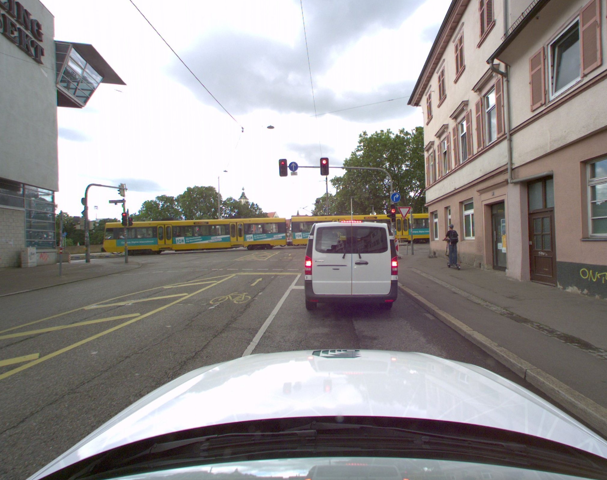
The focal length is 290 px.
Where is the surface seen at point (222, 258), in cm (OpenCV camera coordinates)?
(-552, 128, 2098)

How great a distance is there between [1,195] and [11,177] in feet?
5.71

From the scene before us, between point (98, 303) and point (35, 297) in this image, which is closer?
point (98, 303)

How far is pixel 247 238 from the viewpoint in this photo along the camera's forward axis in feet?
105

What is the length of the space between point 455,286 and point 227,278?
7.73 metres

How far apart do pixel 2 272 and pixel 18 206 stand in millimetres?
4342

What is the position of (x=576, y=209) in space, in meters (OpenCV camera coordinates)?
(6.55, -0.71, 6.34)

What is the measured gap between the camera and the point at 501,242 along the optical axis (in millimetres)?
10084

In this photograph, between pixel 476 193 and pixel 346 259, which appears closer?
pixel 346 259

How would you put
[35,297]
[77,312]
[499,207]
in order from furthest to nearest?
[499,207] > [35,297] > [77,312]

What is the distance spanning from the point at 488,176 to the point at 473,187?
5.22 feet

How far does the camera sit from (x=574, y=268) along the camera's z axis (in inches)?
254

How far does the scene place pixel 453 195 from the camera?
45.7ft

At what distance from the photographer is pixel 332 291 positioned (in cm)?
551

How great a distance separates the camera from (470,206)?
12.5 m

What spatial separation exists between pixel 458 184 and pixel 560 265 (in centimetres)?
722

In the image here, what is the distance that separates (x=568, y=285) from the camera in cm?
663

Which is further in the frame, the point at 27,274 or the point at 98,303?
the point at 27,274

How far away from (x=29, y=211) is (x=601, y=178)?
26390 millimetres

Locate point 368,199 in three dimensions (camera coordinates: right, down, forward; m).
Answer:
(9.58, -5.88, 41.55)

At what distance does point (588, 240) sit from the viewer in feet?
19.8

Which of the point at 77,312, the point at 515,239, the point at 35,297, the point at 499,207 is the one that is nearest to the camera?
the point at 77,312

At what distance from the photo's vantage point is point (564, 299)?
232 inches
